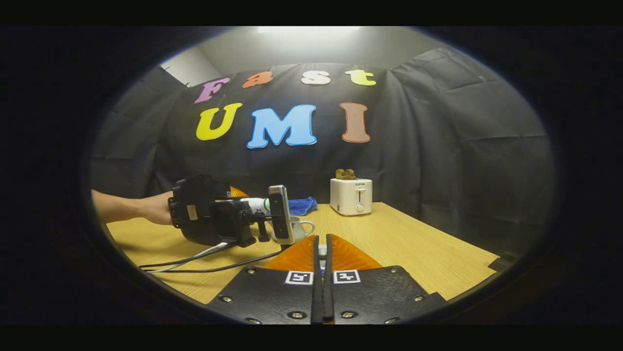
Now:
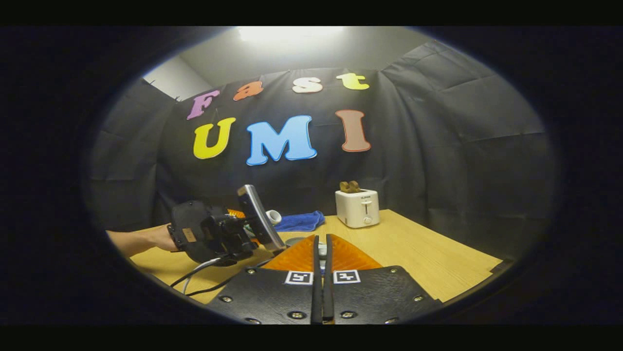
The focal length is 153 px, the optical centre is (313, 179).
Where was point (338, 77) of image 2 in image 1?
[346, 72]
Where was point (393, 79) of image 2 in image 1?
[400, 78]
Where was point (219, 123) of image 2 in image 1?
[225, 107]
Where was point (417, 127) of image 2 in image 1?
[418, 124]
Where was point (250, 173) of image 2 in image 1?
[249, 155]
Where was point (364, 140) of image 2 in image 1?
[364, 132]
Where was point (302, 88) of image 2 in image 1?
[310, 80]
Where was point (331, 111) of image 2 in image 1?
[335, 103]
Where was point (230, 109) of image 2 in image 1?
[238, 96]
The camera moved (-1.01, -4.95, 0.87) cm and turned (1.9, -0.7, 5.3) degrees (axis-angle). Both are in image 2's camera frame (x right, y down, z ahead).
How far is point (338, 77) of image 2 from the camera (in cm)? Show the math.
In image 1: (346, 72)
Lens distortion: too large to triangulate
Depth by eye ≈ 80.8 cm
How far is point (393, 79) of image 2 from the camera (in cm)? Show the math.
In image 1: (400, 78)
Lens distortion: too large to triangulate
Depth by eye ≈ 69.3 cm
